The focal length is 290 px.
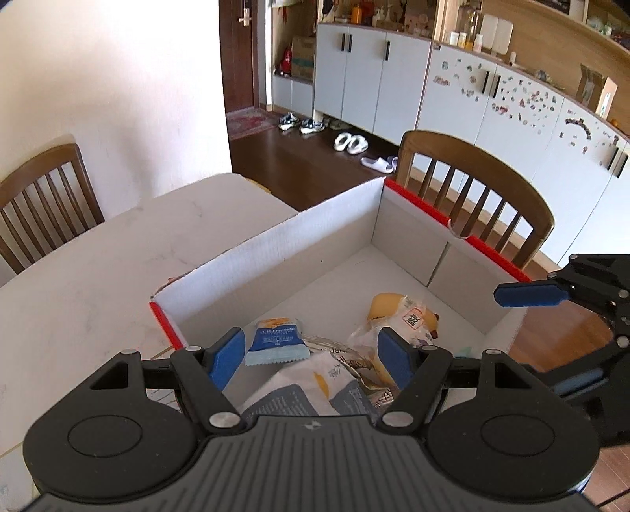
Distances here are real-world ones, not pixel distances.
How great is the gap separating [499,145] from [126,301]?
5.798 feet

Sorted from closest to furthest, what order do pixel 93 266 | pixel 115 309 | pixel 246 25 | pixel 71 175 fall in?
pixel 115 309, pixel 93 266, pixel 71 175, pixel 246 25

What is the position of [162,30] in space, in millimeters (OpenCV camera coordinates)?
(-509, -787, 670)

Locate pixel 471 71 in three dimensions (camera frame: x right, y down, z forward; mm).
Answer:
(877, -1048, 1196)

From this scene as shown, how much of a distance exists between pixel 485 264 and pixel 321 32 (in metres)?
2.317

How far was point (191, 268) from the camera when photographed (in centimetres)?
36.1

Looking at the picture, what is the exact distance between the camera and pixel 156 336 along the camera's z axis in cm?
29.2

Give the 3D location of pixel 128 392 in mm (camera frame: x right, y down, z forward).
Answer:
(-50, 36, 63)

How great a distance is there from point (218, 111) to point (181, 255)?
929 mm

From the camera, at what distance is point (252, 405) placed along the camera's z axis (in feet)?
0.656

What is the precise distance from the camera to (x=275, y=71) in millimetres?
2381

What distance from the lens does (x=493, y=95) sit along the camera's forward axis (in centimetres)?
117.3

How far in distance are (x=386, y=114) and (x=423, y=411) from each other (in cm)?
209.8

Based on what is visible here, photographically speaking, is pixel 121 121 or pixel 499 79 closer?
pixel 121 121

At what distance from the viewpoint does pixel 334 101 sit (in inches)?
82.21

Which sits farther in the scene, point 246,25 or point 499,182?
point 246,25

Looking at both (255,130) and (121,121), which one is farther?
(255,130)

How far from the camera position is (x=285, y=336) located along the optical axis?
23.7 cm

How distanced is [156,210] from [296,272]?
0.948 feet

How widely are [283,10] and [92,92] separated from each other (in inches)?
88.10

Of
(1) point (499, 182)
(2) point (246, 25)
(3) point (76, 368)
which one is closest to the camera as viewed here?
(3) point (76, 368)

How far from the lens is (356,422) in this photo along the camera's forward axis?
0.187 feet

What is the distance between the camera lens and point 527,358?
1063mm
